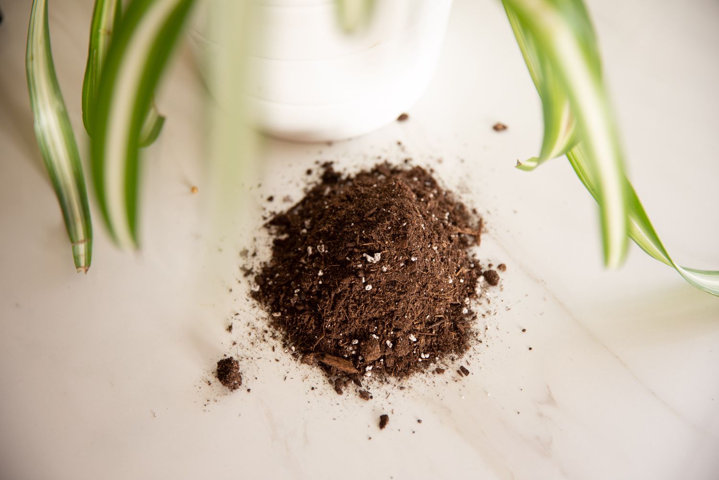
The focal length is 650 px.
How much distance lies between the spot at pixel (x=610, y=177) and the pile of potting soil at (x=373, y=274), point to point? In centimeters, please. 11.6 centimeters
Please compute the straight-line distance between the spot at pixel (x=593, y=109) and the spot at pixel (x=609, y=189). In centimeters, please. 2.6 centimeters
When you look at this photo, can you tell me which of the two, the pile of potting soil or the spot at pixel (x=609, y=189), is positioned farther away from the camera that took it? the pile of potting soil
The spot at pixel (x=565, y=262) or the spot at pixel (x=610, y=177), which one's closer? the spot at pixel (x=610, y=177)
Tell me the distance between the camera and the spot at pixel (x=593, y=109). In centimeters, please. 19.7 centimeters
